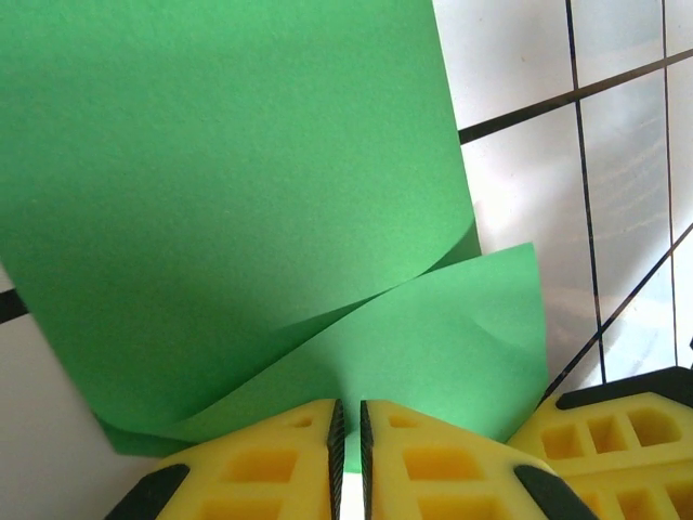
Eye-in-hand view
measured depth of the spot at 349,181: 9.4 centimetres.
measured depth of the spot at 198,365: 7.7 centimetres.
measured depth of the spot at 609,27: 16.9 centimetres.
